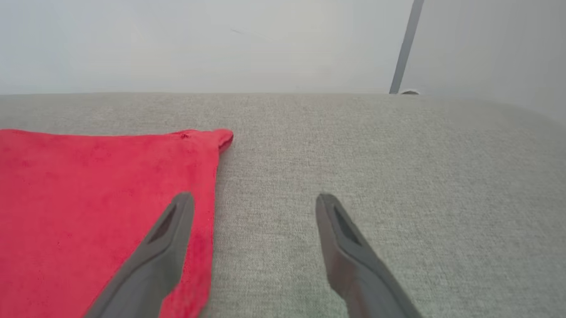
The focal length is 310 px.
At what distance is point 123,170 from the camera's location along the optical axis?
20.2 centimetres

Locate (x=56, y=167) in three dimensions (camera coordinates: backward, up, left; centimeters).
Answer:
(-20.7, -0.7, 16.4)

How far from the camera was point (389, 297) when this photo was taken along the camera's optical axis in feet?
0.24

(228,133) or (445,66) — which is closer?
(228,133)

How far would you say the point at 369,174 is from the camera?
22.5 cm

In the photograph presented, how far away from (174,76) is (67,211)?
1.214ft

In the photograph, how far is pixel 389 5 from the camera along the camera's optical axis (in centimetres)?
44.4

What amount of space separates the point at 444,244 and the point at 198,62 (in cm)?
43.2

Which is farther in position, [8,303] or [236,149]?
[236,149]

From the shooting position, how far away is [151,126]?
10.57 inches

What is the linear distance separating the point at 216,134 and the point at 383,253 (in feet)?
0.45

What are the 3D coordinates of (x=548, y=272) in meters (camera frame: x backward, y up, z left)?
(-0.174, -0.059, -0.138)

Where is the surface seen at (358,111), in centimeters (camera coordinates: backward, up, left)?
(-30.8, 4.5, -7.2)

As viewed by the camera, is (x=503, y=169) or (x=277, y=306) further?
(x=503, y=169)

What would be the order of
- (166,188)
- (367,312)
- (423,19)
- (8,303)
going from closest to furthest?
(367,312) → (8,303) → (166,188) → (423,19)

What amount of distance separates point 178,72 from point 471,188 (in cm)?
43.9

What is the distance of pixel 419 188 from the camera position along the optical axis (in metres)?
0.22

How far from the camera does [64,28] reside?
44.1 cm

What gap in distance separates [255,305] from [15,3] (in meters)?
0.56

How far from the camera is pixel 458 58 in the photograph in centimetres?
50.3

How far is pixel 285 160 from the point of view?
23.3 cm

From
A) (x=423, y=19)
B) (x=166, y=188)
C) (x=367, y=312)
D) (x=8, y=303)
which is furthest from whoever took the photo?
(x=423, y=19)

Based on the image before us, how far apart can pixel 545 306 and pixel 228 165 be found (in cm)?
19.0
